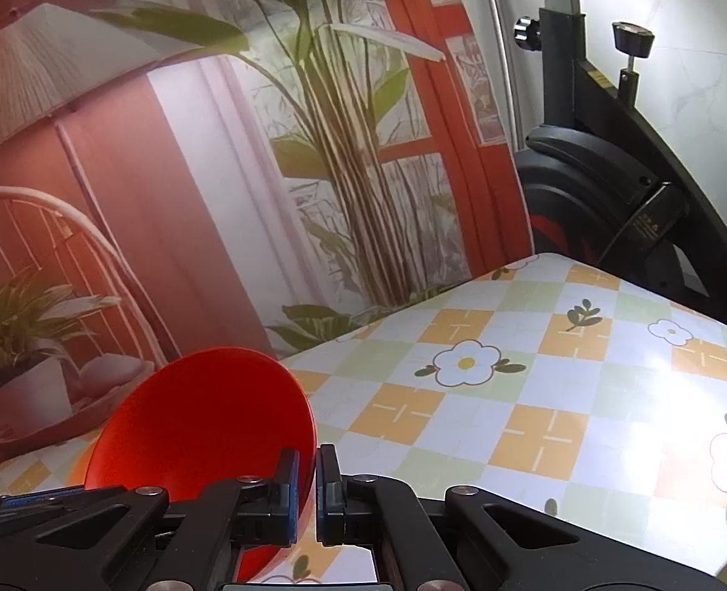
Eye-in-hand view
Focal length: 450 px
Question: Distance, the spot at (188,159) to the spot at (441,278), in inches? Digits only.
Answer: 13.9

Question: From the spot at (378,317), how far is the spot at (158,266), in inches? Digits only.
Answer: 11.2

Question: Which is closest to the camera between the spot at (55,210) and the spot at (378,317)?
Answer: spot at (55,210)

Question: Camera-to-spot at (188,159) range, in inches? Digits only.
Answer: 18.1

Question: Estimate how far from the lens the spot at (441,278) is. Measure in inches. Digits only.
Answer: 24.3

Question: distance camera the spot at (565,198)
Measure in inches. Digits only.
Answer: 25.6

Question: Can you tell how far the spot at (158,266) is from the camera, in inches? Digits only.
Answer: 19.5

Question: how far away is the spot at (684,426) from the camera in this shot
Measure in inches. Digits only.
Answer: 9.6

